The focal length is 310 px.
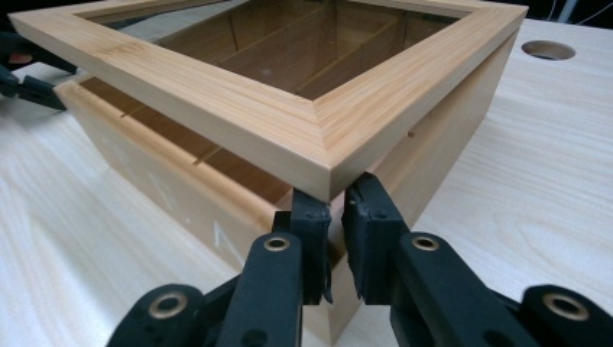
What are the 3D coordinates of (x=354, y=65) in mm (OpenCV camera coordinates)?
(35, -77, 223)

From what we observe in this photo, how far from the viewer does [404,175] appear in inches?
5.05

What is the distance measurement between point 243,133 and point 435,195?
165 mm

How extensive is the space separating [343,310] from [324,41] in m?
0.248

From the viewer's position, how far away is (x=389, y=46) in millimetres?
250

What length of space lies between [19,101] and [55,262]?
0.268 meters

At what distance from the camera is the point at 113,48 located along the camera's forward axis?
6.48 inches

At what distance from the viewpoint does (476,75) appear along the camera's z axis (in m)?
0.185

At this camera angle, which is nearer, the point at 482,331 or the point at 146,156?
the point at 482,331

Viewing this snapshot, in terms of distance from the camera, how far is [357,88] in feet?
0.355

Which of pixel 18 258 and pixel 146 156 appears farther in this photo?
pixel 18 258

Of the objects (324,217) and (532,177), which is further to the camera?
(532,177)

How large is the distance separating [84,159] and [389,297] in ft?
0.958

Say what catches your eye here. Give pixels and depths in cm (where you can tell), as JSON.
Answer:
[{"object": "lid", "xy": [239, 109], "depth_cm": 9.6}, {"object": "box wall", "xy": [165, 195]}]

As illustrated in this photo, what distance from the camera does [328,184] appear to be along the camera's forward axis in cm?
7.8

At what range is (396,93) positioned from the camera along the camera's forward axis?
104mm

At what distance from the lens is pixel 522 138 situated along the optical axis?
0.248 metres

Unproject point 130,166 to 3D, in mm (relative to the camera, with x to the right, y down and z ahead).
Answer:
(-115, -5, 205)
